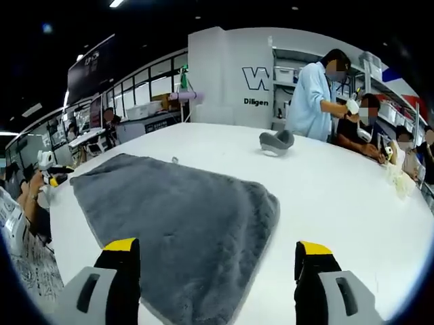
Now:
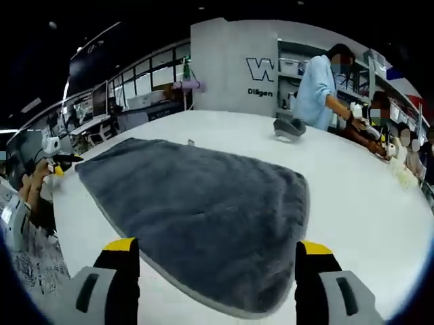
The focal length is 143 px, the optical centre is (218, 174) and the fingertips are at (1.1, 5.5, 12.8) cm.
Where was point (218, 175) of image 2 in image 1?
[193, 195]
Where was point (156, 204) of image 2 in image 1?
[135, 222]
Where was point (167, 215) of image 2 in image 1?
[142, 234]
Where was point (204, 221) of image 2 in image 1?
[171, 242]
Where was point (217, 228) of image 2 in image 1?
[182, 248]
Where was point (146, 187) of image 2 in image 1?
[129, 205]
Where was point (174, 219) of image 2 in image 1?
[148, 238]
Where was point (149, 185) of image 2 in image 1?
[132, 203]
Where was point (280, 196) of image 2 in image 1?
[249, 215]
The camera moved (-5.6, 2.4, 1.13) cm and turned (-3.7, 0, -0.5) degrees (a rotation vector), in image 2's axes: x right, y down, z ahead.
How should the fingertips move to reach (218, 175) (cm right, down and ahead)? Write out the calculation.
Same point in image 1: (193, 195)
Lens distortion: small
With the camera's turn undone = (193, 195) rotated by (3.7, 0, 0.5) degrees = (193, 185)
Disparity in x = 193 − 218 = -25 px
Pixels from centre = 193 − 218 = -25 px
Depth = (focal length × move right − pixels from centre × move ahead) / disparity = (143 × (-5.6) − (-25) × 1.13) / (-25) = (-800.8 − (-28.25)) / (-25) = -772.55 / (-25) = 30.9 cm
Right of the camera = (x − centre x) × depth / focal length = (218 − 218) × 30.9 / 143 = 0.0 cm
Down from the camera = (y − centre y) × depth / focal length = (175 − 174) × 30.9 / 143 = 0.2 cm
Offset = (right, down, depth) − fingertips = (0.0, 0.2, 30.9) − (1.1, 5.5, 12.8) = (-1.1, -5.3, 18.1) cm
Would closing now pinch that exact spot? no
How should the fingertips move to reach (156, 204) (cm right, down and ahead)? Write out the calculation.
Same point in image 1: (135, 222)
Lens distortion: too large to triangulate
Estimated depth ≈ 23.4 cm
Right of the camera ≈ -11.0 cm
Down from the camera ≈ 5.5 cm
Offset = (right, down, depth) − fingertips = (-11.0, 5.5, 23.4) − (1.1, 5.5, 12.8) = (-12.1, 0.0, 10.6) cm
Would closing now pinch that exact spot? no
